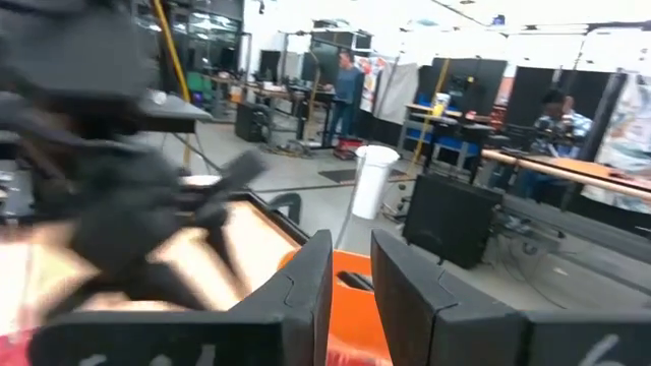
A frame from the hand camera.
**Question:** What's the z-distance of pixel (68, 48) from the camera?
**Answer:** ~0.5 ft

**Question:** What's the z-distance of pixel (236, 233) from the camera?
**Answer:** ~2.0 ft

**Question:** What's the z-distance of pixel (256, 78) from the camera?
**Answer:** ~16.2 ft

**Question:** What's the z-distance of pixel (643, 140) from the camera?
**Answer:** ~8.4 ft

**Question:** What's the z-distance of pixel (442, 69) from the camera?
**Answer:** ~9.0 ft

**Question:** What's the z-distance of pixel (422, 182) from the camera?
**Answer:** ~7.7 ft

